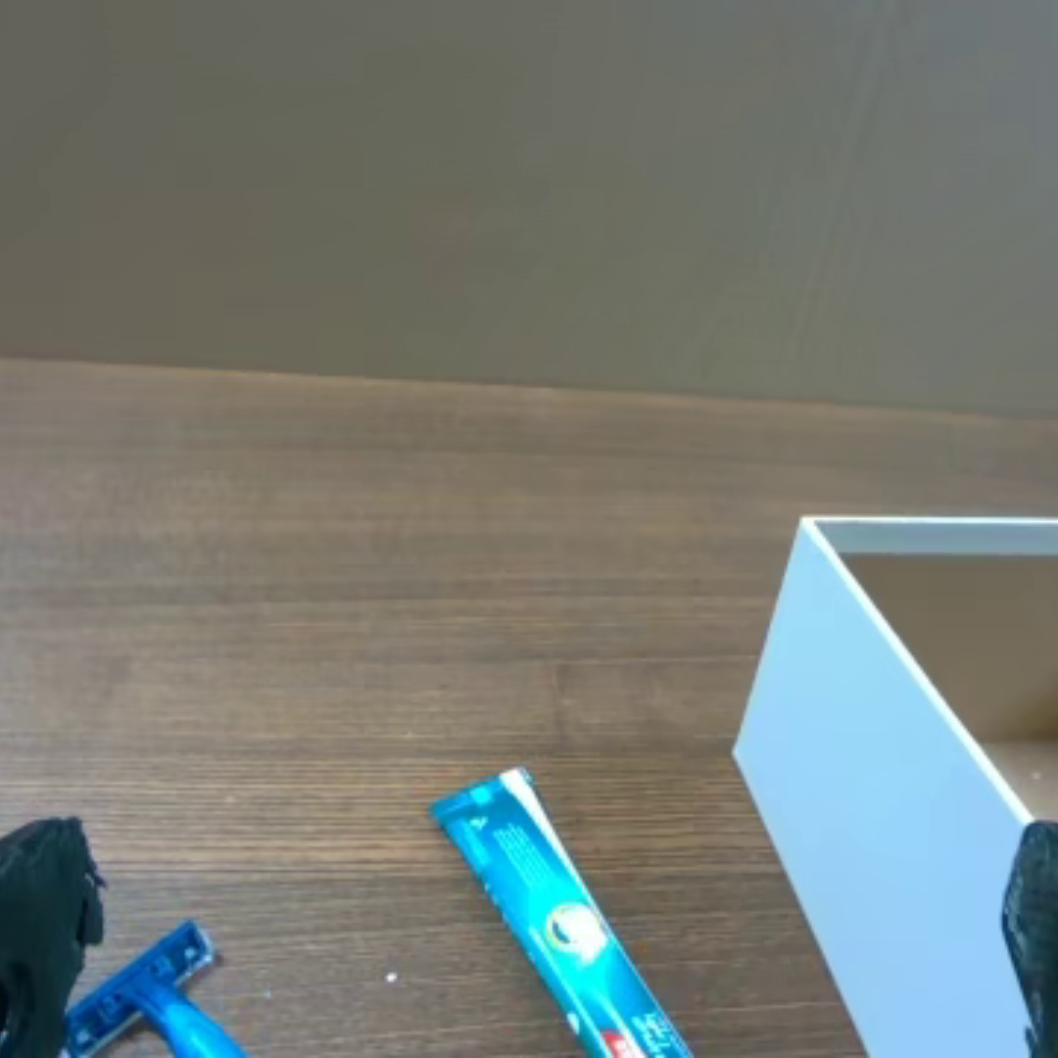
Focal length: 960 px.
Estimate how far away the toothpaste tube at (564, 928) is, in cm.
26.9
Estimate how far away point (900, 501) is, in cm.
54.6
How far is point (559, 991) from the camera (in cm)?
25.2
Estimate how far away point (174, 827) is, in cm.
29.5
